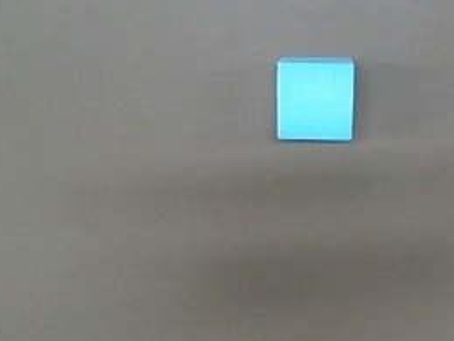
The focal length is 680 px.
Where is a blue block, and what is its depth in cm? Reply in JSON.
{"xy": [315, 87], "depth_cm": 53.0}
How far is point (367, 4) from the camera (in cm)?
57.2
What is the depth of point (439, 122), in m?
0.593
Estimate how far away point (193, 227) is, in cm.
61.4
